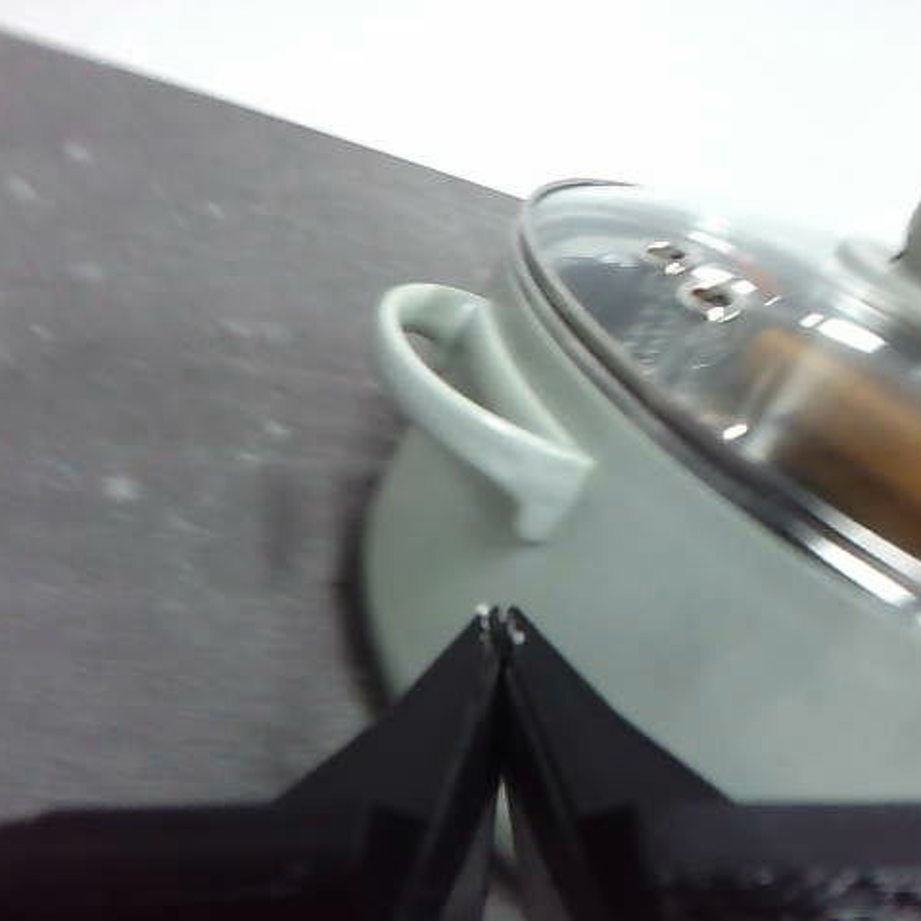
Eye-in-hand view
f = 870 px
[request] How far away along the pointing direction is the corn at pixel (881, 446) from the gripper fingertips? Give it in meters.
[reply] 0.155 meters forward.
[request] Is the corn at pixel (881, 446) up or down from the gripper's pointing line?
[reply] Move down.
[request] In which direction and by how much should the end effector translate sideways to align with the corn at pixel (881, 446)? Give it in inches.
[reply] Close to 4.9 inches right.
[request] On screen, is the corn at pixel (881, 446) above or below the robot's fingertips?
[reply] The corn at pixel (881, 446) appears above the robot's fingertips in the picture.
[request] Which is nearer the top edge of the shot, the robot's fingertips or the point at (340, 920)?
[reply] The robot's fingertips are nearer the top of the shot than the point at (340, 920).
